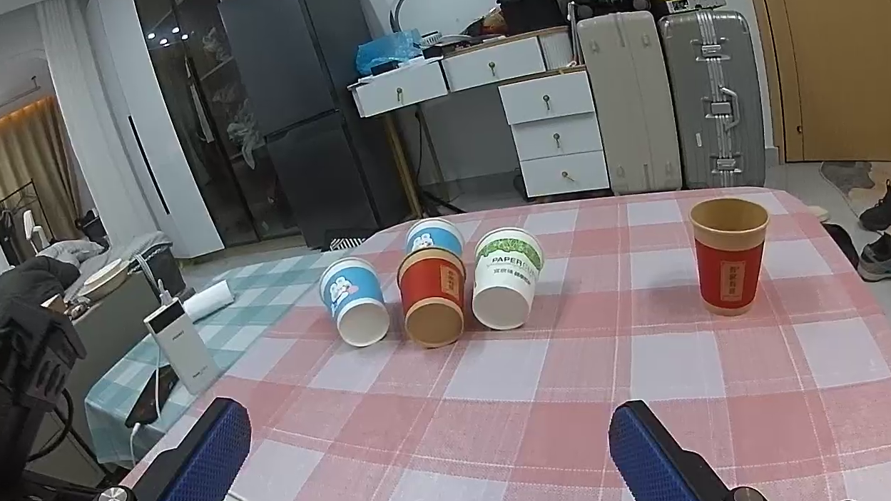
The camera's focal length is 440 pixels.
### What is the longest measurement of the white-and-green cup at (506, 277), in centimeters? Answer in JSON.
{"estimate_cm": 10.4}

### Planning a pinch grasp: is the blue cup at (354, 302) narrower than the 3 centimetres finger gap? Answer in JSON.
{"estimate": false}

### Can you estimate how wide the white-and-green cup at (506, 277) actually is, in centimeters? Answer in JSON.
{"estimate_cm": 5.9}

### how far away is the red cup at (431, 298) from the camera in this shot
In centimeters, please. Answer in JSON.
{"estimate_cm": 39.7}

